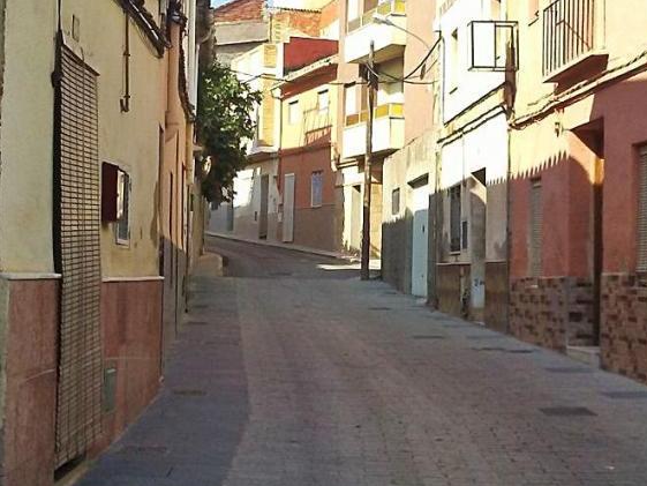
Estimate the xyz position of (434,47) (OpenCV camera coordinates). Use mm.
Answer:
(2257, -3971, 24652)

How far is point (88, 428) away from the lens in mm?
7665

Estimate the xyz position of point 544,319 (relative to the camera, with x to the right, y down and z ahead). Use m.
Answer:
(2.95, 1.02, 16.06)

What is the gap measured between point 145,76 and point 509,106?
883 cm

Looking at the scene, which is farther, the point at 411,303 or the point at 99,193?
the point at 411,303

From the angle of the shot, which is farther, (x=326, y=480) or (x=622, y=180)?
(x=622, y=180)

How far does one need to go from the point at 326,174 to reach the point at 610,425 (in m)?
32.8

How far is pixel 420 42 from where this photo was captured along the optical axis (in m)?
27.2

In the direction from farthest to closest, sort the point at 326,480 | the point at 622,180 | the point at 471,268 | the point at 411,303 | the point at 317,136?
1. the point at 317,136
2. the point at 411,303
3. the point at 471,268
4. the point at 622,180
5. the point at 326,480

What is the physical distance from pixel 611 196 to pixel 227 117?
1825 cm

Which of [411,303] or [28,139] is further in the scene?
[411,303]

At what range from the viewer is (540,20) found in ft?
53.3

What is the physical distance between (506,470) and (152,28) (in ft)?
15.9

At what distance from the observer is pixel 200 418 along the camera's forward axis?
9.81m

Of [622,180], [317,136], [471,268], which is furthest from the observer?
[317,136]

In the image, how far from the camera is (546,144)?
53.2ft

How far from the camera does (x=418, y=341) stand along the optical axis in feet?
55.3

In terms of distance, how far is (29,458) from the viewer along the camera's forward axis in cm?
609

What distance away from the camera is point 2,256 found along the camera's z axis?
18.6 feet

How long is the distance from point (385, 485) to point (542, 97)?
981 centimetres

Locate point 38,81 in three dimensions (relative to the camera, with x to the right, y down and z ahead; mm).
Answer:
(-1467, -834, 6370)

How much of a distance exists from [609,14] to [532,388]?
4.34 metres

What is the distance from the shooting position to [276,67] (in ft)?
152
